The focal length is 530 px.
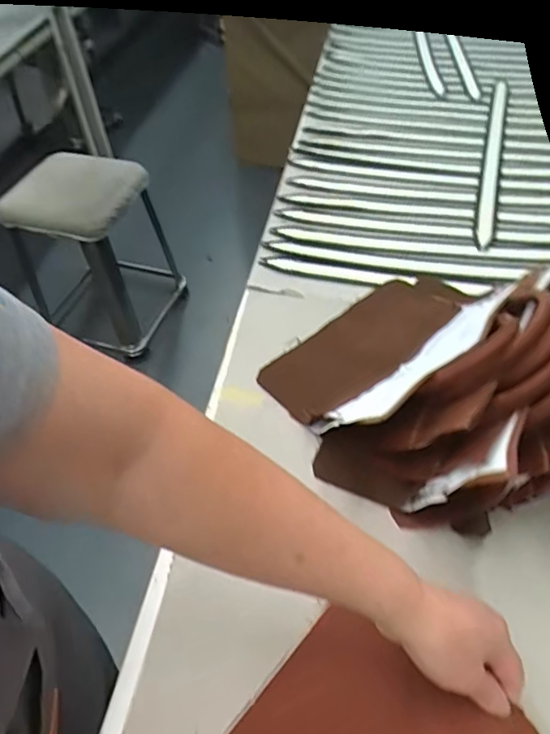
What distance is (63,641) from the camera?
1.537ft

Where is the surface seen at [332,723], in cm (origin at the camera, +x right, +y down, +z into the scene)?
(4.3, 26.6, 39.3)

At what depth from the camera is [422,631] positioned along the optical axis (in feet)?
1.143

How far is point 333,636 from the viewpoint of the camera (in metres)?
0.434

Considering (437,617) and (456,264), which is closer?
(437,617)

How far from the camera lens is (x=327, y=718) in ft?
1.298

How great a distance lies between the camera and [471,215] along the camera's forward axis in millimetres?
807

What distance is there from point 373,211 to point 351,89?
18.50 inches

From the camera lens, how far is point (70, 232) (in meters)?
1.417

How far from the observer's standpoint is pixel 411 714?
388 millimetres

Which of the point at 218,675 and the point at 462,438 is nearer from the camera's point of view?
the point at 218,675

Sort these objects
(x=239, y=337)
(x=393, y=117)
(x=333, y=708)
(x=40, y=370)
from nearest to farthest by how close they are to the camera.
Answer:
(x=40, y=370)
(x=333, y=708)
(x=239, y=337)
(x=393, y=117)

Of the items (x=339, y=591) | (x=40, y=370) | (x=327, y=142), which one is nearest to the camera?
(x=40, y=370)

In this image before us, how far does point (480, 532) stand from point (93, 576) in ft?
1.339

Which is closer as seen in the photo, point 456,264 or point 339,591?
point 339,591

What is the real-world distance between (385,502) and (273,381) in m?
0.191

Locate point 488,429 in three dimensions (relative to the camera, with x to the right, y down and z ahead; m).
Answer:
(0.187, 0.054, 0.461)

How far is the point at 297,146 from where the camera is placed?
36.85 inches

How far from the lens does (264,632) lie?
17.42 inches

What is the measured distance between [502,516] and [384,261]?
40.1 cm

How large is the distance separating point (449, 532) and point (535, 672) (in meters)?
0.126

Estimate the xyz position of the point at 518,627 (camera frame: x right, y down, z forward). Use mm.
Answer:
(212, 226, 457)
